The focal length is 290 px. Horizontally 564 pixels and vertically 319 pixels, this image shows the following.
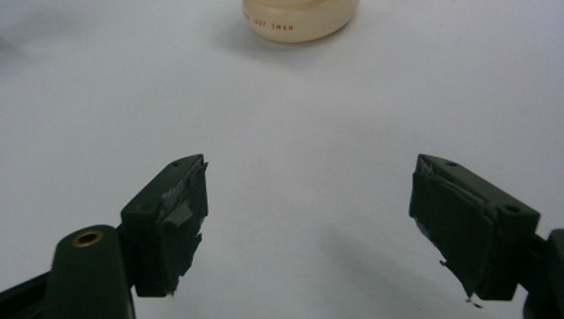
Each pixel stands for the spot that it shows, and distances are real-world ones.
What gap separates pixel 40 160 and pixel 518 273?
0.921 ft

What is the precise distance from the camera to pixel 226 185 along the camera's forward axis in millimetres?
175

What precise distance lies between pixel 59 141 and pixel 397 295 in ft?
0.843

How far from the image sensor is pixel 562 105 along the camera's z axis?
0.170 m

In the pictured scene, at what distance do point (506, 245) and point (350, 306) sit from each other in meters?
0.080

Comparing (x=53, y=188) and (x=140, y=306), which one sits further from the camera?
(x=53, y=188)

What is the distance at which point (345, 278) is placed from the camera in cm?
13.5

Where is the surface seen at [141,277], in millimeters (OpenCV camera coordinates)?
(-34, 29, 70)

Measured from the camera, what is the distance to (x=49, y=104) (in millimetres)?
256

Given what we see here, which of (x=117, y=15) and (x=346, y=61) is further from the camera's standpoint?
(x=117, y=15)

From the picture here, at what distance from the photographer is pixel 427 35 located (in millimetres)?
226

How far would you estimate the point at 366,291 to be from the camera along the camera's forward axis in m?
0.130

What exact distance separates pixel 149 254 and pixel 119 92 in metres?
0.226

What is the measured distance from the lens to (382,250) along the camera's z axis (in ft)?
0.457

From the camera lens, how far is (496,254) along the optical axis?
6.6 cm

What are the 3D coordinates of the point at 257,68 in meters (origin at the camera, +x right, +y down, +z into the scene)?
(-0.020, -0.074, 0.236)

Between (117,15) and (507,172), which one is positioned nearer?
(507,172)
